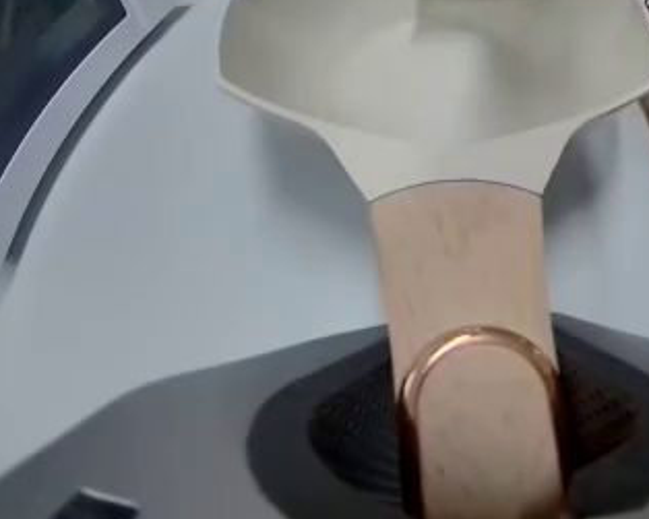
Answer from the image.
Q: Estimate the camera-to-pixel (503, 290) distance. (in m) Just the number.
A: 0.080
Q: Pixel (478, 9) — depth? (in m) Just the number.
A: 0.205
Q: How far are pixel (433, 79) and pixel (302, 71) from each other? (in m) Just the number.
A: 0.112
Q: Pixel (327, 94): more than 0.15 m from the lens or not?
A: yes
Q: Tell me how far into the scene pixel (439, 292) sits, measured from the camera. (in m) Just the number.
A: 0.088
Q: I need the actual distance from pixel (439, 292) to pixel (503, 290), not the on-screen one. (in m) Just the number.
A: 0.019
